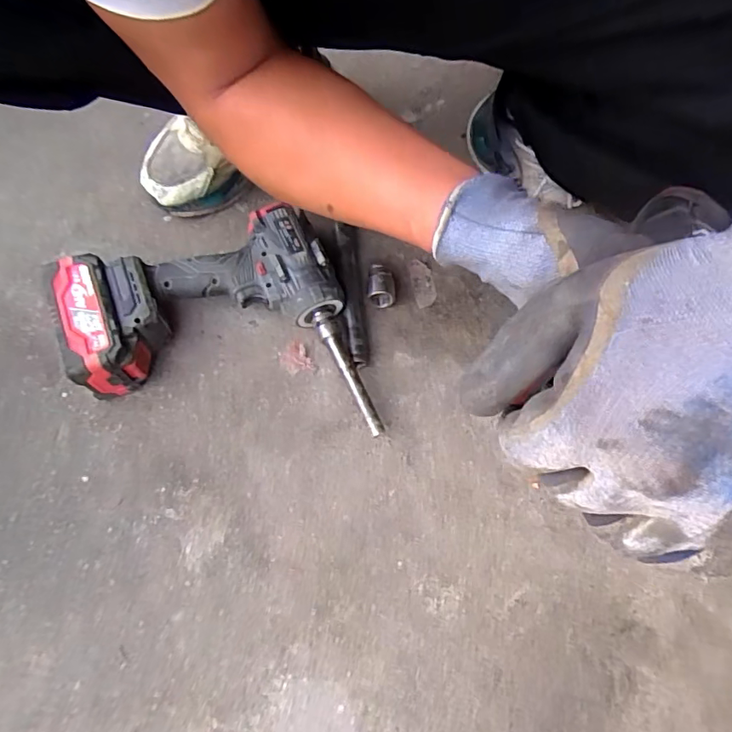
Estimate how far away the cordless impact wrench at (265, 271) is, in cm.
47.7
